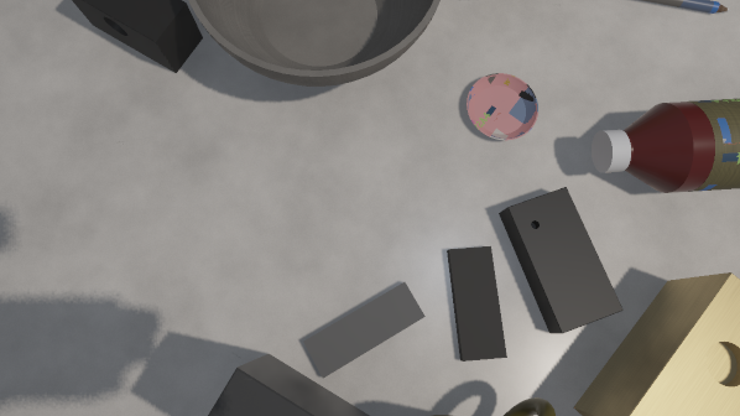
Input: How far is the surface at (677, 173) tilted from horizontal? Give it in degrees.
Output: 62°
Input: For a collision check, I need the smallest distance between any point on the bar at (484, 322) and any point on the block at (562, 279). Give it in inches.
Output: 0.7 inches
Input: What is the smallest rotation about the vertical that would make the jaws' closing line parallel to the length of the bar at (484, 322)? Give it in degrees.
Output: 86°
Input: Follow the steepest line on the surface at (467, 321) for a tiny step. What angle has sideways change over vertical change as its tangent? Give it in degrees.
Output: 90°
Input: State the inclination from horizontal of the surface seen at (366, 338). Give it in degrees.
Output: 0°
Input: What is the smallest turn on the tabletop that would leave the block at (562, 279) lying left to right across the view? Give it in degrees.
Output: 70°
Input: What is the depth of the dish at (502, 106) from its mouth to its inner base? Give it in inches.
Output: 0.3 inches
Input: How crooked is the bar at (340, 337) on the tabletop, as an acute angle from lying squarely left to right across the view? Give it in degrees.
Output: 30°
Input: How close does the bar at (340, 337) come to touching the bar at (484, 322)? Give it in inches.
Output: 0.9 inches
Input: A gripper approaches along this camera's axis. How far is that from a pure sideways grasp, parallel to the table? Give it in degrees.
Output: 78°
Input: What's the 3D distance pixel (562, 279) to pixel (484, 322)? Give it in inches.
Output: 2.4 inches
